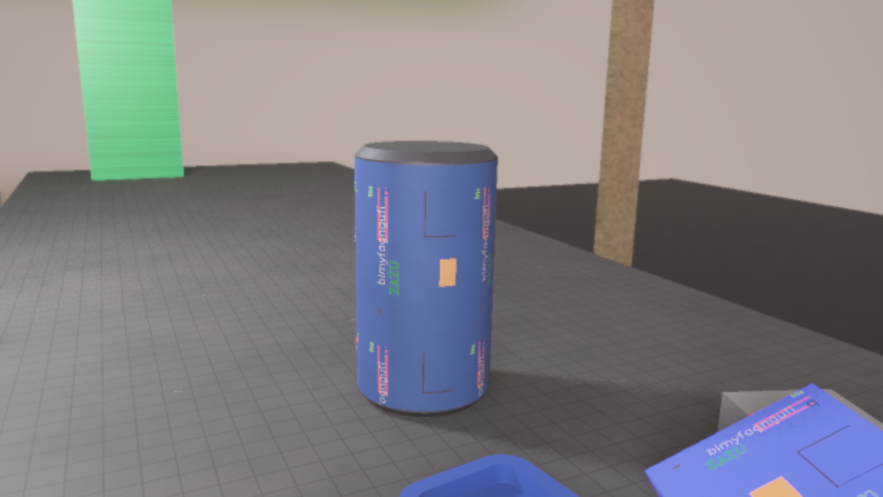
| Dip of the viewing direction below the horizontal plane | 14 degrees |
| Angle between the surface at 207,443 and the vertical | 90 degrees |
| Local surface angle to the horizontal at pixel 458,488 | 89 degrees |
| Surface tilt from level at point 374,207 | 90 degrees |
